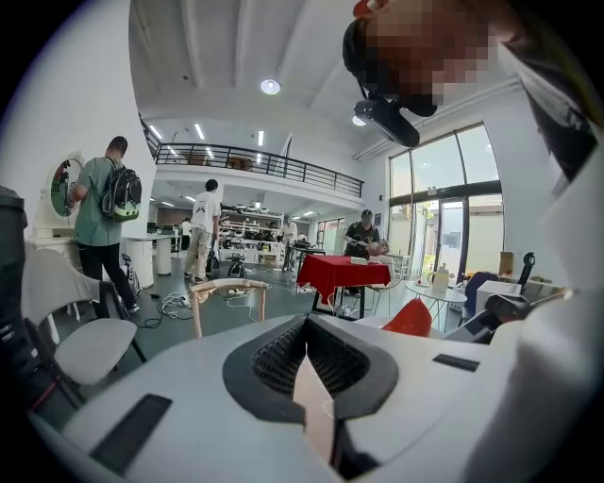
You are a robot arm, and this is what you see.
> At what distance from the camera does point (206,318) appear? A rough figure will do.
approximately 125 centimetres
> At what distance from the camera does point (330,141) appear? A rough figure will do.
approximately 499 centimetres
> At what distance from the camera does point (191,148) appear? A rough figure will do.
approximately 352 centimetres
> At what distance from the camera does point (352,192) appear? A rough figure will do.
approximately 540 centimetres
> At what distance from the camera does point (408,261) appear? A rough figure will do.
approximately 387 centimetres
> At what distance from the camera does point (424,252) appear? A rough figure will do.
approximately 359 centimetres
